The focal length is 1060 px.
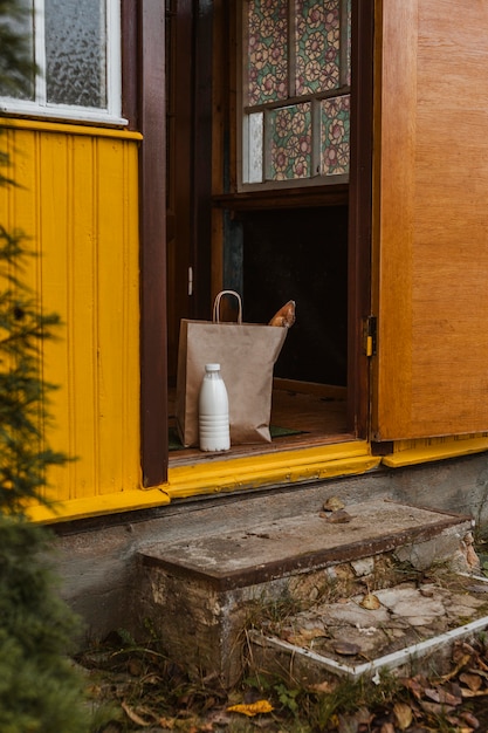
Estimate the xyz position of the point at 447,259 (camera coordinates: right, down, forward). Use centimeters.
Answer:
(88, -46, 459)

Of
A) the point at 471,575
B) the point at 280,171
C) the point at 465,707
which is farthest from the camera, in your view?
the point at 280,171

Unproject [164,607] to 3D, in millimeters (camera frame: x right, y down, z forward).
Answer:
(-269, 813, 3590)

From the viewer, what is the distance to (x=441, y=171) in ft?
14.9

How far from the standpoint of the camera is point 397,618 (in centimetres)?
357

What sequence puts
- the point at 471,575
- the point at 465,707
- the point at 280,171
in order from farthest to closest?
the point at 280,171 > the point at 471,575 > the point at 465,707

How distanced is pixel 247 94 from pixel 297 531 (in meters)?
3.17

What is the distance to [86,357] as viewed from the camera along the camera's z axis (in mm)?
3518

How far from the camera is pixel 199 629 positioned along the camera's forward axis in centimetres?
343

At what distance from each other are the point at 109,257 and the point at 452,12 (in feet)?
6.54

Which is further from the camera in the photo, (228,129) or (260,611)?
(228,129)

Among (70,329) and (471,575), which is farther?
(471,575)

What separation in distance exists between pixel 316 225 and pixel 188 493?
2557 mm

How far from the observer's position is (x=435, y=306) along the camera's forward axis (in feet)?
15.0

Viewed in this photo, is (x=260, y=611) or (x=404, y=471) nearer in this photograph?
(x=260, y=611)

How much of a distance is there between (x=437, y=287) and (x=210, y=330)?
1.05m

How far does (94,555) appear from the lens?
3615mm

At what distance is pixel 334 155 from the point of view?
5.76 metres

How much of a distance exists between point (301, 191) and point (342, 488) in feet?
6.70

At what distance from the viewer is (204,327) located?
13.7 ft

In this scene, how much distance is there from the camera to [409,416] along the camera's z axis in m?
4.54

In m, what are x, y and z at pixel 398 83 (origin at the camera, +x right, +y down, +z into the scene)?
(0.64, -1.17, 4.39)

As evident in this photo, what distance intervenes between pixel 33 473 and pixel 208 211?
4489mm
